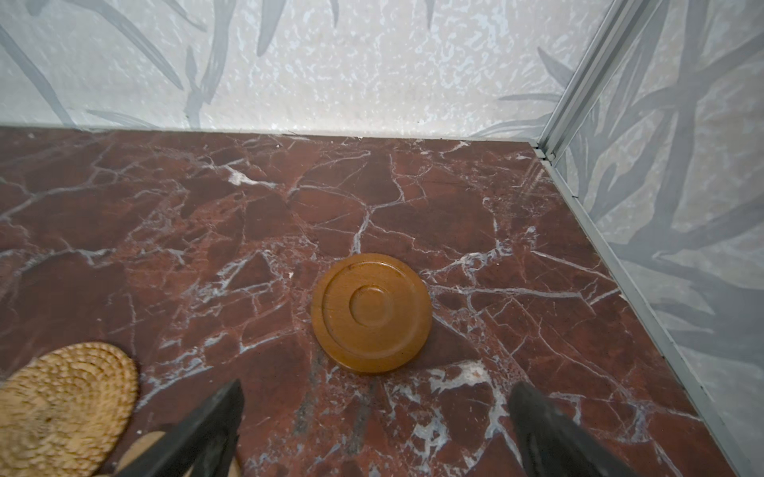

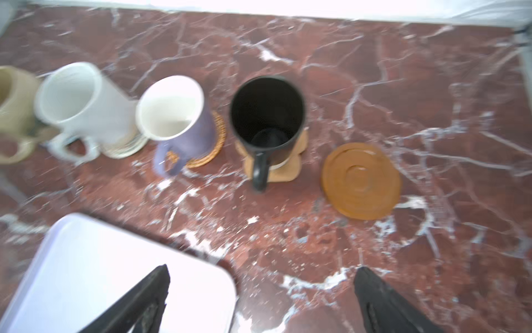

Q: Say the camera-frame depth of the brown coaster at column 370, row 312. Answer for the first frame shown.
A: About 24.4cm from the camera.
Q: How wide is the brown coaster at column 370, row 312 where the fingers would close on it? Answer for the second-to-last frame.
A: Close to 10.7cm.
